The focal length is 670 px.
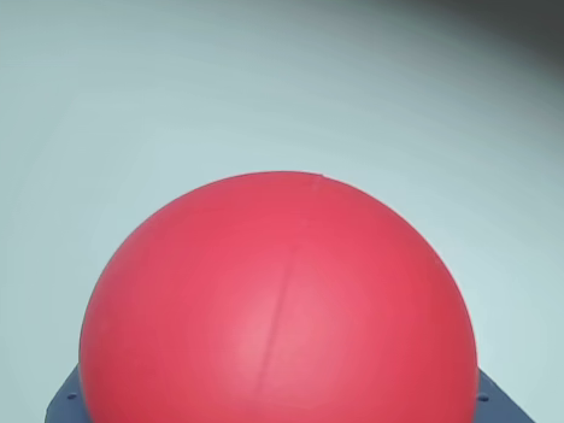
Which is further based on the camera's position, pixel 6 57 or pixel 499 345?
pixel 6 57

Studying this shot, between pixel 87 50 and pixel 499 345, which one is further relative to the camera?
pixel 87 50

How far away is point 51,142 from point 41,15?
0.097 metres

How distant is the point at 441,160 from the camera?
0.271m

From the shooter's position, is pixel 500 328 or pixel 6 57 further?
pixel 6 57

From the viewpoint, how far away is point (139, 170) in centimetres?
28.4

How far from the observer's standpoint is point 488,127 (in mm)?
275

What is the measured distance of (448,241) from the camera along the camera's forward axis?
0.254 meters

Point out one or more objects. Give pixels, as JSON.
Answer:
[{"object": "red ball", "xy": [281, 362]}]

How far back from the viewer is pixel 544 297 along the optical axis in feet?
0.787

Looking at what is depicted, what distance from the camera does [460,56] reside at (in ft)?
0.963

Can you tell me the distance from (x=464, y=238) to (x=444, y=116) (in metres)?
0.058

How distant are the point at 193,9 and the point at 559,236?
21.0cm

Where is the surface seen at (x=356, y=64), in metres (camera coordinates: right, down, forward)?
(0.033, -0.068, 0.297)

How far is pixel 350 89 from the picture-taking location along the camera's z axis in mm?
291

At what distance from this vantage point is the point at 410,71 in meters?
0.292

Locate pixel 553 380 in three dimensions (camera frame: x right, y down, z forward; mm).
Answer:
(101, 64, 225)

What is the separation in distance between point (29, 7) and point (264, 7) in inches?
5.81
